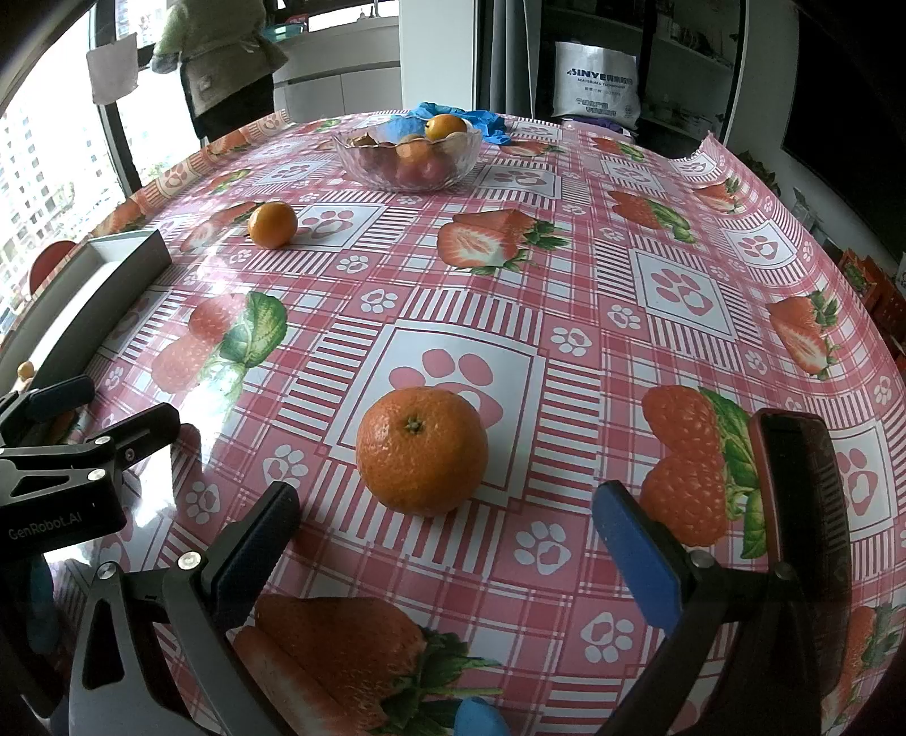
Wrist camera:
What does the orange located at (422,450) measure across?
3.9 centimeters.

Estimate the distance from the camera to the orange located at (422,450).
9.1 centimeters.

